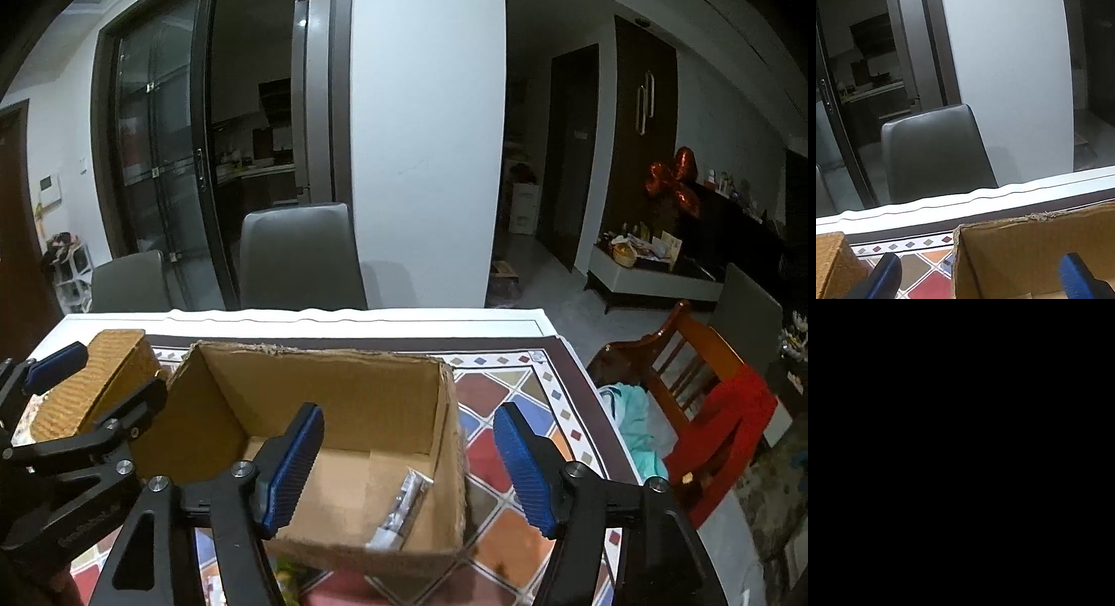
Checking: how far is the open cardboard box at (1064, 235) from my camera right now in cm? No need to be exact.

23 centimeters, roughly.

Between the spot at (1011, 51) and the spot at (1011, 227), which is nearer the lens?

The spot at (1011, 227) is the nearer one.

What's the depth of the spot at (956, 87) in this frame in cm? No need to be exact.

I'd say 122 centimeters.

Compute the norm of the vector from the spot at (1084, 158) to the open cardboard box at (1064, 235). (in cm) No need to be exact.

About 155 centimeters.

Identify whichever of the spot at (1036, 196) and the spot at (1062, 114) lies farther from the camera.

The spot at (1062, 114) lies farther out.

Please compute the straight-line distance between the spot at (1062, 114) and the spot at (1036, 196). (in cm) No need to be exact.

Around 92 centimeters, point to point.

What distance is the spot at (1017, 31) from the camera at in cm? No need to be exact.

111 centimeters.

